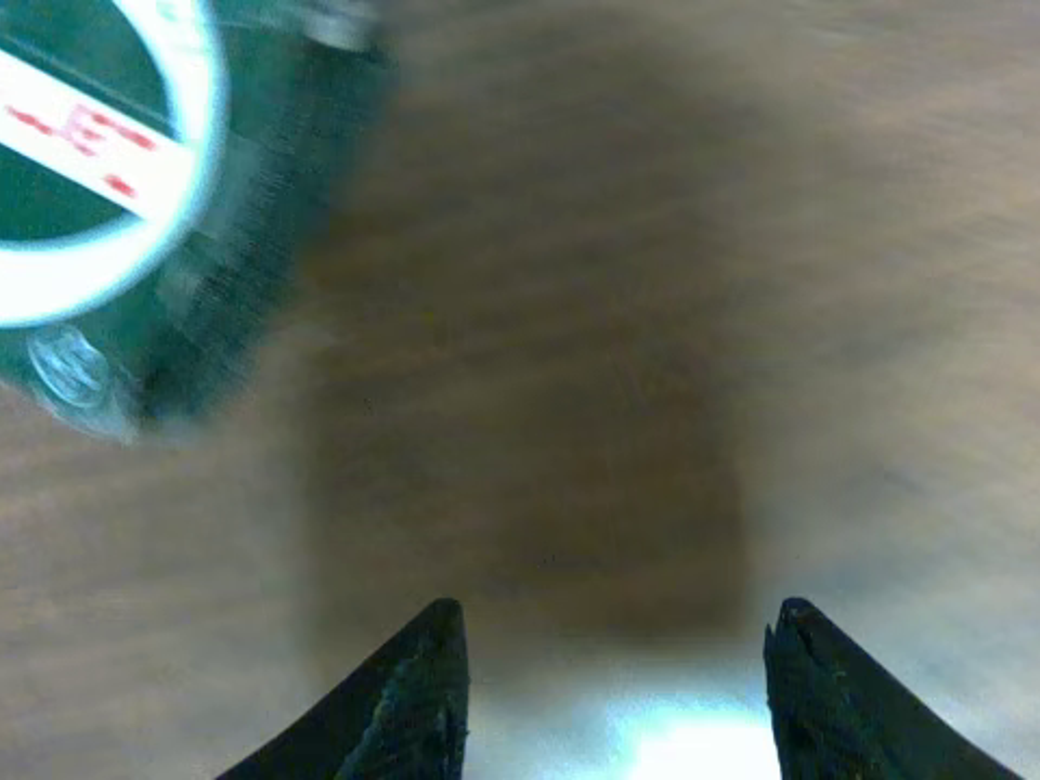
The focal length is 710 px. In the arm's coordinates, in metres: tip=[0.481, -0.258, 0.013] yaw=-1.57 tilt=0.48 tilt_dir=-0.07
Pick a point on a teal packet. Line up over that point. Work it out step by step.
Teal packet: pixel (141, 126)
Spot straight below the gripper: (602, 606)
Offset right in the picture ~ -0.070 m
Offset up in the picture ~ 0.073 m
Picture right, in the arm's axes = (cos(yaw), sin(yaw)) = (cos(-1.57), sin(-1.57)) = (0.001, -1.000)
Picture up, in the arm's axes = (-sin(yaw), cos(yaw)) = (1.000, 0.001)
Move = offset right * picture right + offset up * picture up = -0.070 * (0.001, -1.000) + 0.073 * (1.000, 0.001) = (0.073, 0.070) m
Target = tip + move = (0.481, -0.258) + (0.073, 0.070) = (0.554, -0.188) m
Distance to move = sqrt(0.073**2 + 0.070**2) = 0.101 m
Lined up to begin with (within 0.02 m)? 0.101 >= 0.02, so no
